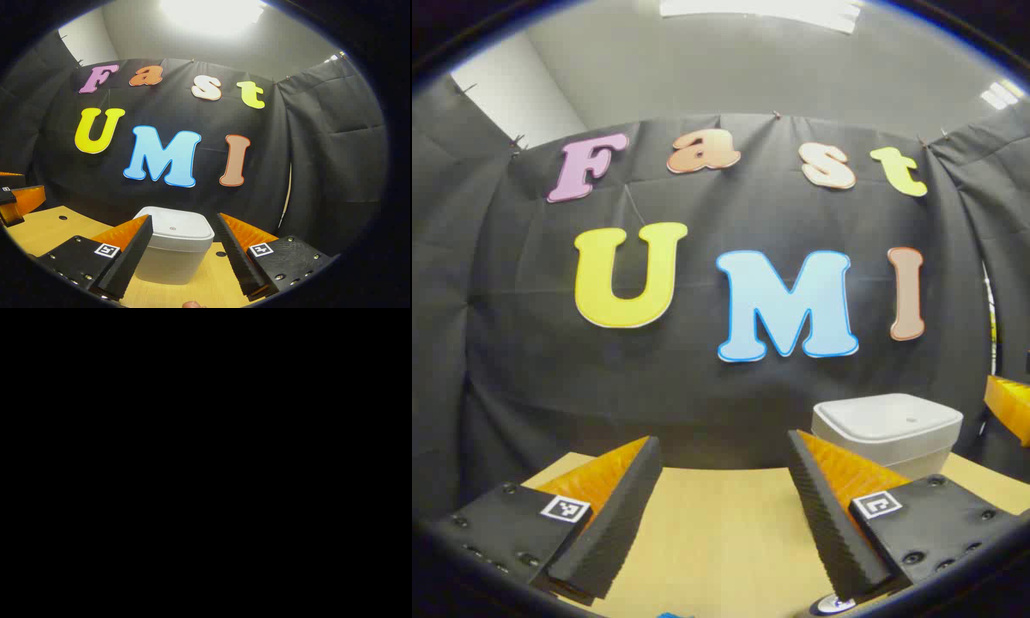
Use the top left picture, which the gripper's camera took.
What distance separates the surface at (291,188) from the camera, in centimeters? That's 63.9cm.
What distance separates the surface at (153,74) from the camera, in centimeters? That's 68.6cm.
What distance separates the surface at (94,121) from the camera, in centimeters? That's 54.4cm.
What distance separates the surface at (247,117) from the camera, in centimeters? That's 74.9cm.
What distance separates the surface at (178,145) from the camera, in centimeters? That's 62.5cm.
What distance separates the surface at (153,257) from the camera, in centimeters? That's 21.1cm.
